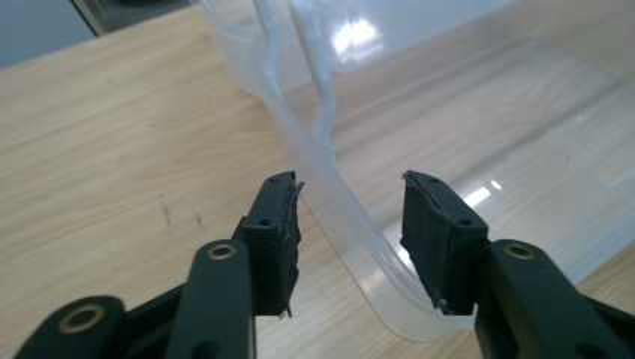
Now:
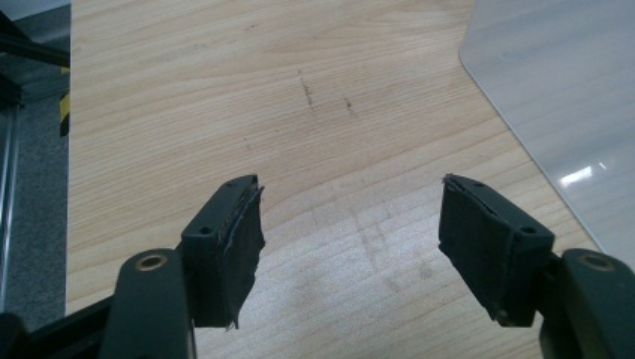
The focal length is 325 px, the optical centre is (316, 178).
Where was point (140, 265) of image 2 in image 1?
on the gripper
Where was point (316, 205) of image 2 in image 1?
hidden
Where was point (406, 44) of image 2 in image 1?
[246, 160]
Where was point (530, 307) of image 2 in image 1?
on the gripper
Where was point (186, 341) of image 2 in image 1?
on the gripper
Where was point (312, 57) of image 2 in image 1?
[171, 180]
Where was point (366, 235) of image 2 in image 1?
hidden
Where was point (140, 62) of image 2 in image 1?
[20, 202]
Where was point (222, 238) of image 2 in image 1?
on the gripper
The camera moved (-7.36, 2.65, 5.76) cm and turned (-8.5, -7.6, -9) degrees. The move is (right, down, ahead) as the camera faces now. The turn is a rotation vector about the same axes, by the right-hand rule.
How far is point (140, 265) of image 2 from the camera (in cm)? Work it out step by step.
Match in image 1: it moves with the camera, so can't triangulate
Estimated depth ~ 6.5 cm
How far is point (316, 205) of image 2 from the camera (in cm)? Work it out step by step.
Match in image 1: hidden, so can't triangulate
Estimated depth ~ 16.5 cm
